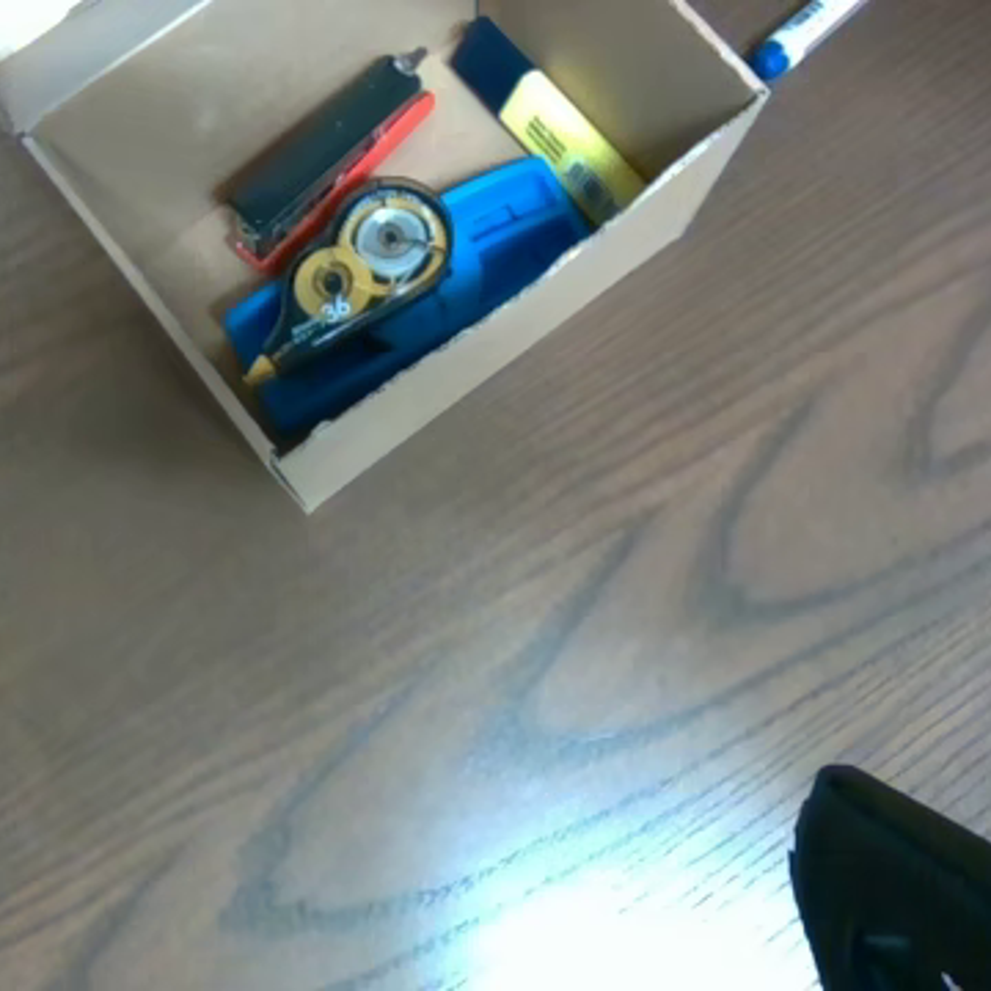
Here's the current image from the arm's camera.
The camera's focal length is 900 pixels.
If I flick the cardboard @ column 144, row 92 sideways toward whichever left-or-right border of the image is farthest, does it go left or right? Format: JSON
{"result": "right"}
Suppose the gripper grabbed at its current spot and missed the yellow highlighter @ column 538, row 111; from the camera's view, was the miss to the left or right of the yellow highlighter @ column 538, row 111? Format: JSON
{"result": "left"}
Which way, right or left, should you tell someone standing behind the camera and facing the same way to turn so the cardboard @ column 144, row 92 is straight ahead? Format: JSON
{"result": "left"}
